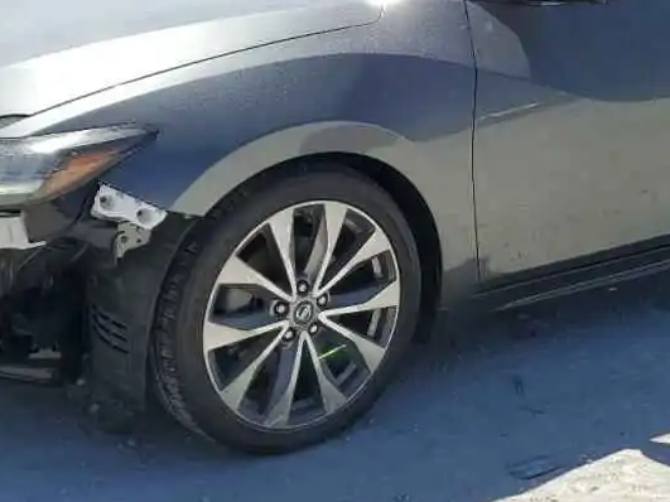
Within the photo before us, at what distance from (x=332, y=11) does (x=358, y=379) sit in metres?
1.00

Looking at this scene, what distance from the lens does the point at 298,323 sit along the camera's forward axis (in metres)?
3.75

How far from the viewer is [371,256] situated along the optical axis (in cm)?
382

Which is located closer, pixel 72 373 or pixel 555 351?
pixel 72 373

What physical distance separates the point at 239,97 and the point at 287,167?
0.76 ft

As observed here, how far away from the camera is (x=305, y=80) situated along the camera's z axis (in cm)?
363

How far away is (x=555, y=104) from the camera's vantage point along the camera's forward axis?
4.08 meters

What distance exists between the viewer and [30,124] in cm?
339

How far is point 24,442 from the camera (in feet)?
12.8

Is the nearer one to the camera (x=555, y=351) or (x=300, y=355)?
(x=300, y=355)

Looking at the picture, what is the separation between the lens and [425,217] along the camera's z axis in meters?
3.93

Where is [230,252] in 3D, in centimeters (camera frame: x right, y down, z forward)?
(-26, 0, 356)

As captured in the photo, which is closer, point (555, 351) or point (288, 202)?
point (288, 202)

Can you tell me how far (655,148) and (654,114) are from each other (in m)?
0.11

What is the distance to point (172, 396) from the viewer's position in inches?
143

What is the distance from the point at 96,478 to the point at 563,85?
1.70 meters

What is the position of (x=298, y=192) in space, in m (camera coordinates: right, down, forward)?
(-0.09, -0.15, 3.62)

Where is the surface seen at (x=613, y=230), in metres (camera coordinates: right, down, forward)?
(0.85, -0.06, 4.34)

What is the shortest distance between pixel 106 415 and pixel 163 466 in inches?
8.0

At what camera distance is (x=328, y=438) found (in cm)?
389

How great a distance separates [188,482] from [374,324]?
651mm
